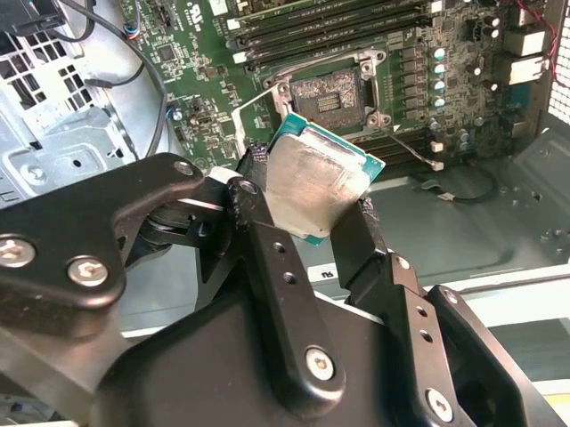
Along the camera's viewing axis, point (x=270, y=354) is 6 cm out.
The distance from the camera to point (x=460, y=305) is 11 cm.
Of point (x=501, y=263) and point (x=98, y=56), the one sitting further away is point (x=98, y=56).
